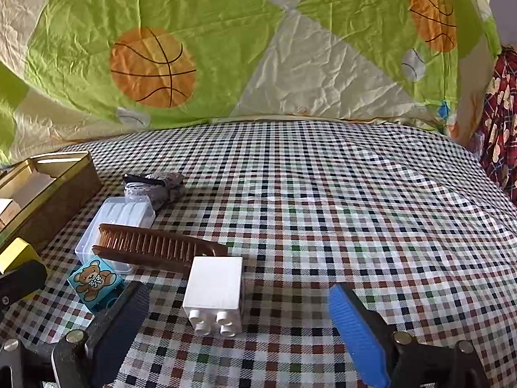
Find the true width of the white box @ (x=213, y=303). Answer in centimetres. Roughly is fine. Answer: 3 centimetres or so.
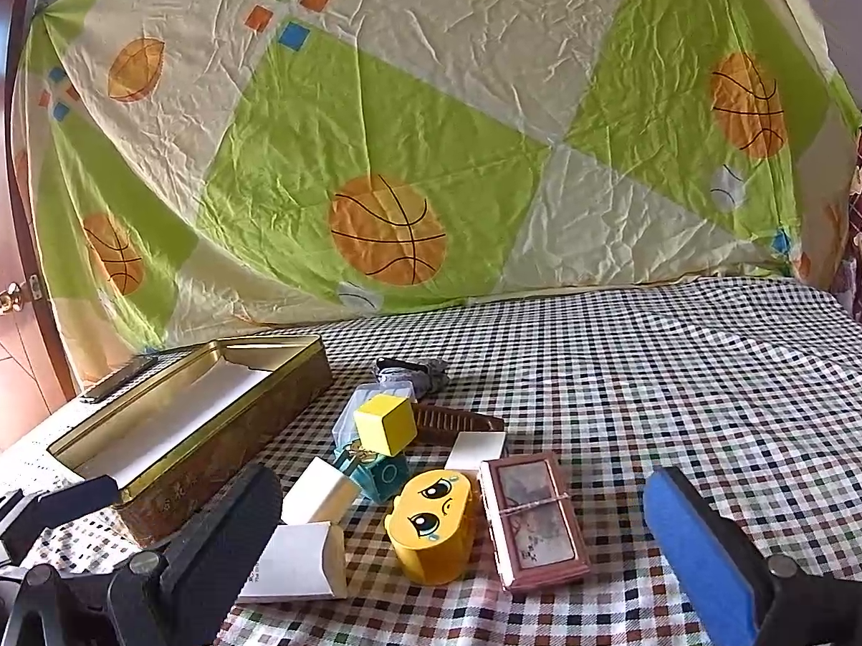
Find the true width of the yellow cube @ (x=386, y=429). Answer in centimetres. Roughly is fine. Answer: 4 centimetres or so.
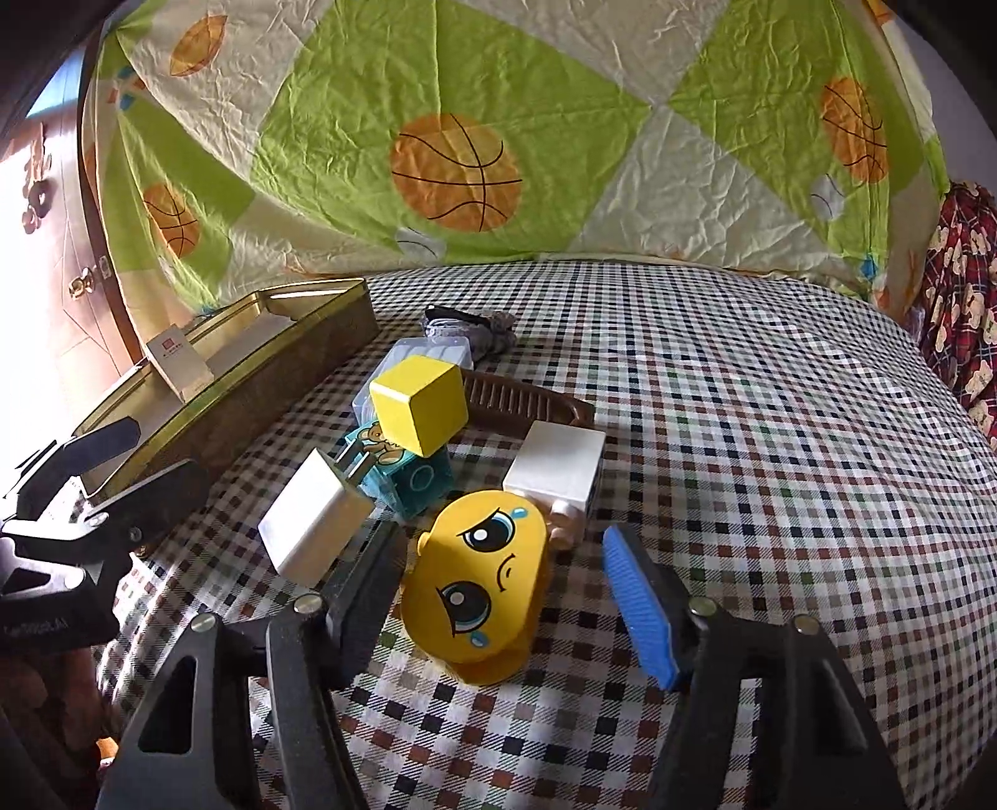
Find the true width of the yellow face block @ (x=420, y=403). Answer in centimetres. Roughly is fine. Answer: 4 centimetres or so.
